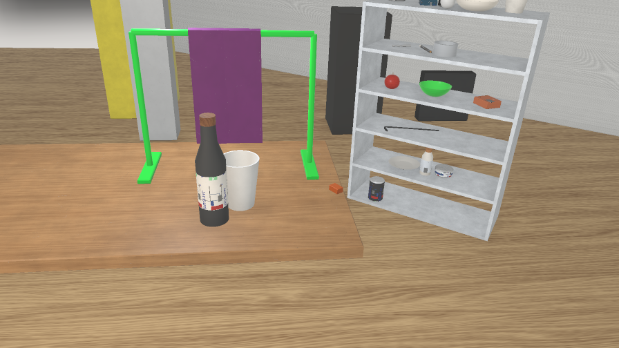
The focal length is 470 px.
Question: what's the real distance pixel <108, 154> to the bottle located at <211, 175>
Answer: approx 0.49 m

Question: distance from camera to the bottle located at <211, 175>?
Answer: Around 0.91 m.

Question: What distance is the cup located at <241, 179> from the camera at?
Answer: Looks like 0.98 m.

